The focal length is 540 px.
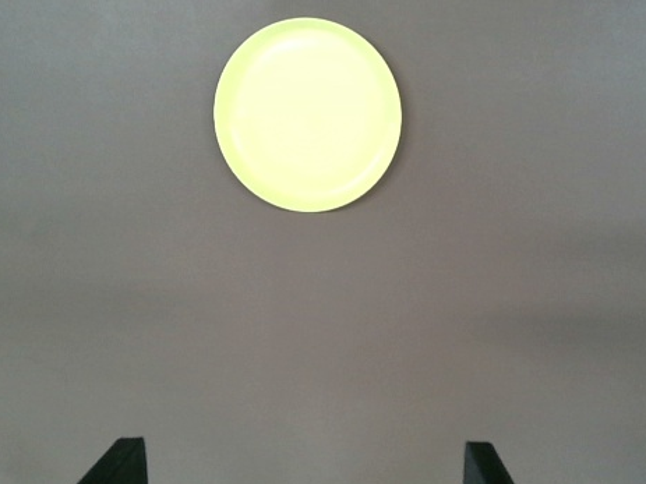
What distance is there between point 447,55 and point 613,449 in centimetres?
47.8

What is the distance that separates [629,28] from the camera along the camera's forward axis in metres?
0.491

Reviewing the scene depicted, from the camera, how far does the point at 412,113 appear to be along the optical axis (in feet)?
1.760

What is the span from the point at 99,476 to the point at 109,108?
0.516 meters

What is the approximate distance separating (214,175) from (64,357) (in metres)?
0.299

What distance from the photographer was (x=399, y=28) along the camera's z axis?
51.9cm

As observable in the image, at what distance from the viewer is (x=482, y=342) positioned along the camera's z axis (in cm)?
58.6

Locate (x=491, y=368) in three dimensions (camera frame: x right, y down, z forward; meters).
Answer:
(0.189, 0.142, 0.592)

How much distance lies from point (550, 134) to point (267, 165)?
285 mm

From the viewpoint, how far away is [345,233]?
575 millimetres

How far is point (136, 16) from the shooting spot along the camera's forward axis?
1.797ft

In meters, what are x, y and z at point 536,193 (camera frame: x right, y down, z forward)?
(0.217, -0.049, 0.539)

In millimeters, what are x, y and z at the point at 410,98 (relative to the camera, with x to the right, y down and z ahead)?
(87, -141, 533)

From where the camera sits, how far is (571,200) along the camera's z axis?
0.536 m

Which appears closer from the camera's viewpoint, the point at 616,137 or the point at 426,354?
the point at 616,137

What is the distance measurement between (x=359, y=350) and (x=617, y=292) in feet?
0.931

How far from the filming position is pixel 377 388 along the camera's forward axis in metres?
0.615

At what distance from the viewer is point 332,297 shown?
1.951 ft

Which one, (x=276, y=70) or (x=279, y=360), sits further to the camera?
(x=279, y=360)

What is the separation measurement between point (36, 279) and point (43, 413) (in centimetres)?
17.9
